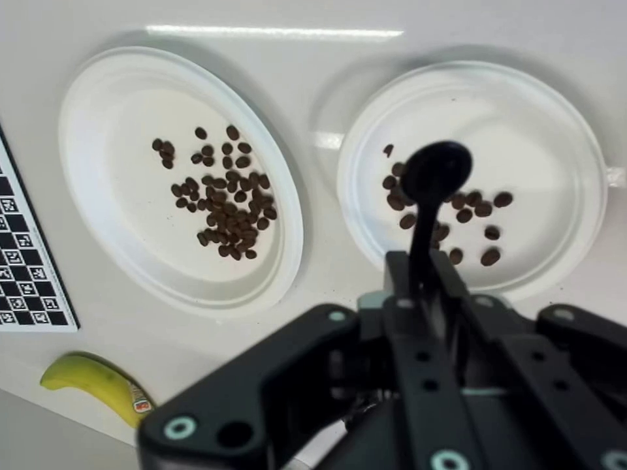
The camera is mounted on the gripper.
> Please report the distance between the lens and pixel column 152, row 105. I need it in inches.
That's 14 in.
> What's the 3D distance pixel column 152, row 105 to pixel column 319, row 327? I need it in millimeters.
About 286 mm apart.
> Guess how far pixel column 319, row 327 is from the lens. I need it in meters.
It's roughly 0.11 m from the lens.
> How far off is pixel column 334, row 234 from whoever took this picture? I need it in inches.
13 in from the camera.
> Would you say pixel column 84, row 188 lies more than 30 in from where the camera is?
nope
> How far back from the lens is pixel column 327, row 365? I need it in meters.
0.12 m, roughly.
